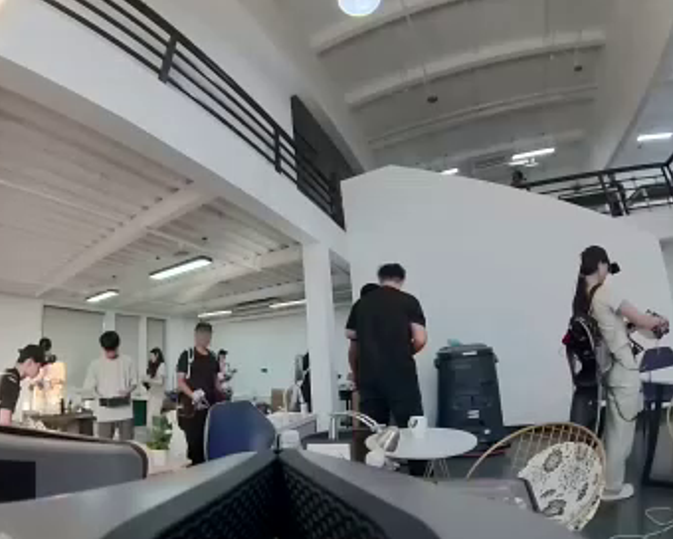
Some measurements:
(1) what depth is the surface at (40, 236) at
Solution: Approximately 101.2 in.
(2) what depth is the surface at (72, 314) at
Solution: Approximately 181.4 in.
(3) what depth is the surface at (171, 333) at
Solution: Approximately 225.7 in.
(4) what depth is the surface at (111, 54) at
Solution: Approximately 51.3 in.
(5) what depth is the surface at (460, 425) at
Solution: Approximately 100.5 in.
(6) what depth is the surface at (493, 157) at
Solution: Approximately 293.9 in.
